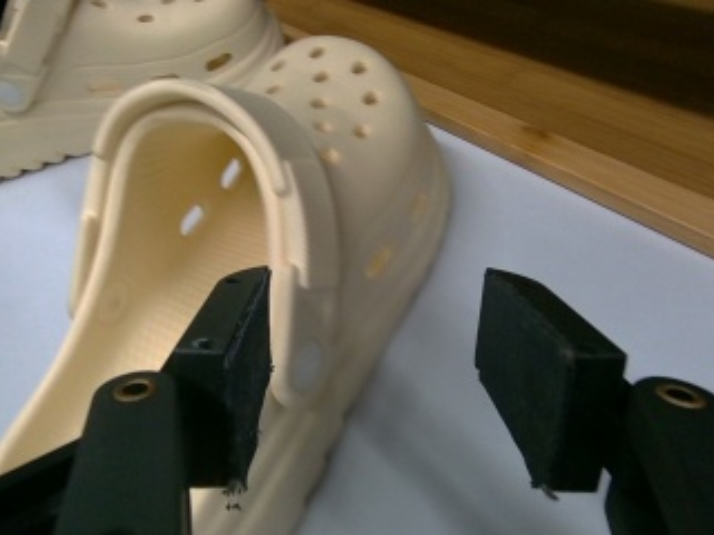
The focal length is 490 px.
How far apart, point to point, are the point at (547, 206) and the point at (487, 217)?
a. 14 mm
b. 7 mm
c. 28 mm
c.
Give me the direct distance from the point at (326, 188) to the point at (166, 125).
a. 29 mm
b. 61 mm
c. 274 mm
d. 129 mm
b.
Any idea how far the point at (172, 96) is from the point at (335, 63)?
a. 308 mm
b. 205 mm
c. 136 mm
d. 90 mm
d.
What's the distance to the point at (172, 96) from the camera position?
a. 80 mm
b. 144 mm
b.
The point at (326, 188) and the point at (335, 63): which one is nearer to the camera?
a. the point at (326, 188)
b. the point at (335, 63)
a.
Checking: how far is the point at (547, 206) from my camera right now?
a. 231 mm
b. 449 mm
a.
